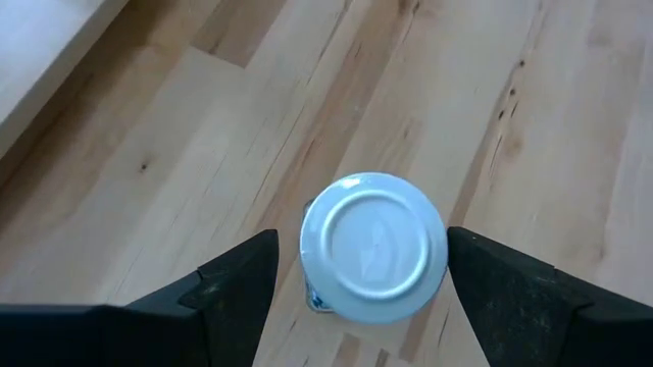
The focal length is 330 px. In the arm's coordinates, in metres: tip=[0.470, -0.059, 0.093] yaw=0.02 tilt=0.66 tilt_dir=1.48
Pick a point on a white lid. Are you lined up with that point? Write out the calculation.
White lid: pixel (372, 238)
Spot straight below the gripper: (359, 243)
Error right in the image ≈ 0.002 m
Error up in the image ≈ 0.000 m
Image right, in the arm's axes = (cos(yaw), sin(yaw)) = (cos(0.02), sin(0.02)) = (1.000, 0.020)
Image up, in the arm's axes = (-sin(yaw), cos(yaw)) = (-0.020, 1.000)
Move = error right × image right + error up × image up = 0.002 × (1.000, 0.020) + 0.000 × (-0.020, 1.000) = (0.002, 0.000) m
New position = tip + move = (0.470, -0.059) + (0.002, 0.000) = (0.472, -0.059) m
Distance to move = √(0.002² + 0.000²) = 0.002 m
Lined up (within 0.02 m)? 0.002 < 0.02, so yes
